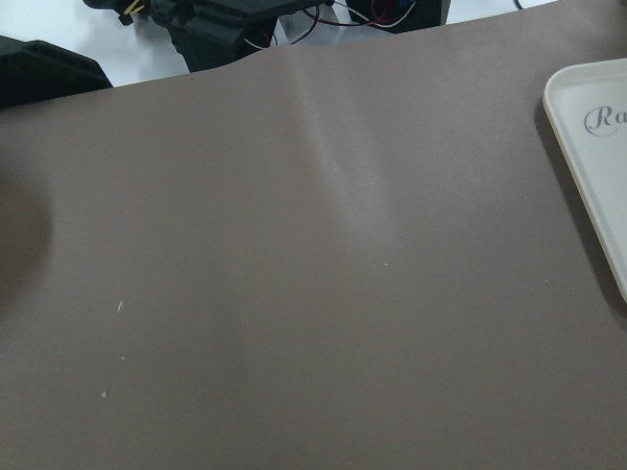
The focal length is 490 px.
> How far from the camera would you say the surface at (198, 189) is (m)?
0.377
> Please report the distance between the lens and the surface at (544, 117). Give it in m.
0.383
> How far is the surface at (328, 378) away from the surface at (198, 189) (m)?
0.174
